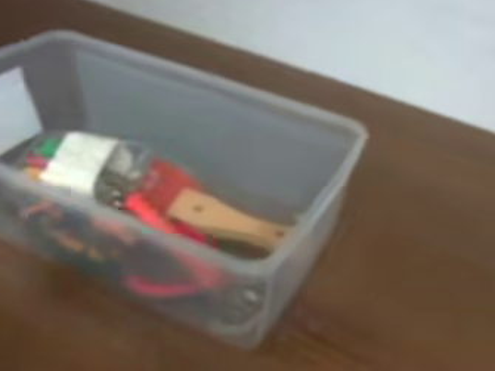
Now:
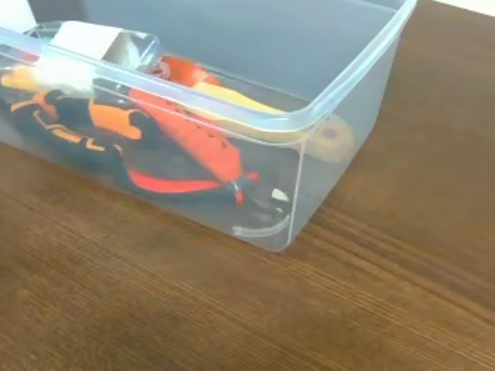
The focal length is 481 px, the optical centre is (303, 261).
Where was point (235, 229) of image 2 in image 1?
[212, 325]
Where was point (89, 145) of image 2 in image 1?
[90, 255]
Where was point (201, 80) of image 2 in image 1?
[187, 186]
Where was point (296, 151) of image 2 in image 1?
[263, 283]
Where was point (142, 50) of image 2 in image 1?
[135, 160]
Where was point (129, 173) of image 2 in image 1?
[125, 280]
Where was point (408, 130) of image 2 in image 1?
[364, 231]
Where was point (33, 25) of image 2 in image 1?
[37, 130]
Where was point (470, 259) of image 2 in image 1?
[409, 353]
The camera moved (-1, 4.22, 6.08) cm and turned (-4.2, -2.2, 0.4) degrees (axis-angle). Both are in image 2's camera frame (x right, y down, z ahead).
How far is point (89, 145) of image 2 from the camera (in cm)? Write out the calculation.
In image 1: (90, 255)
Lens distortion: small
Corrected for the turn = (90, 255) rotated by (4.2, 2.2, -0.4) degrees = (111, 221)
Parallax in y = 221 - 145 = 76 px
Pixels from centre = 221 - 261 = -40 px
Depth = (focal length · move down - pixels from centre · move ahead) / parallax = (481 · 4.22 - (-40) · 6.08) / 76 = (2029.82 - (-243.2)) / 76 = 2273.02 / 76 = 29.9 cm
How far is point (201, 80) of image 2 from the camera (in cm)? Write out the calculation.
In image 1: (187, 186)
Lens distortion: small
Corrected for the turn = (187, 186) rotated by (4.2, 2.2, -0.4) degrees = (204, 151)
Parallax in y = 151 - 80 = 71 px
Pixels from centre = 151 - 261 = -110 px
Depth = (focal length · move down - pixels from centre · move ahead) / parallax = (481 · 4.22 - (-110) · 6.08) / 71 = (2029.82 - (-668.8)) / 71 = 2698.62 / 71 = 38.0 cm
